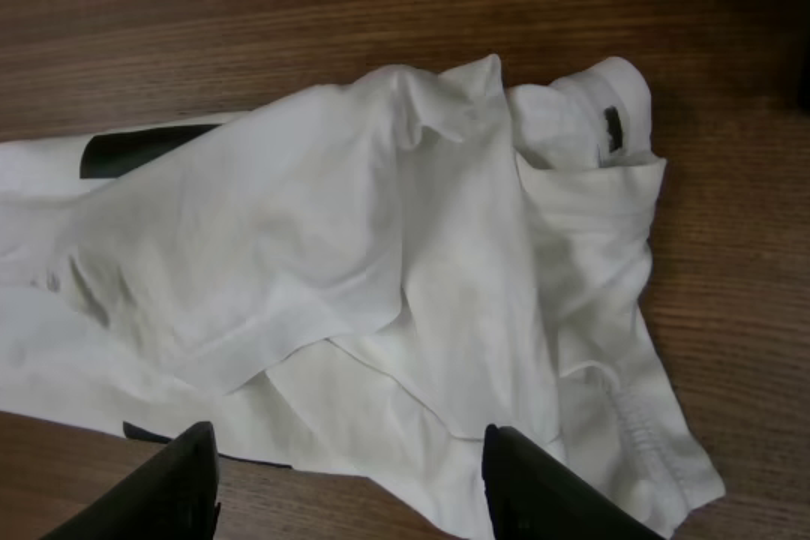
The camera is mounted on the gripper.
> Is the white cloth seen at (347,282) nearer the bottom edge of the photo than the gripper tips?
No.
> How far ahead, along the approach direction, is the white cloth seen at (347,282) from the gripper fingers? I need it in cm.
The white cloth seen at (347,282) lies ahead of the gripper tips, along the gripper axis, by 7.3 cm.
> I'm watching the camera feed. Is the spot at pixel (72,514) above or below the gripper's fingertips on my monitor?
The spot at pixel (72,514) appears below the gripper's fingertips in the picture.
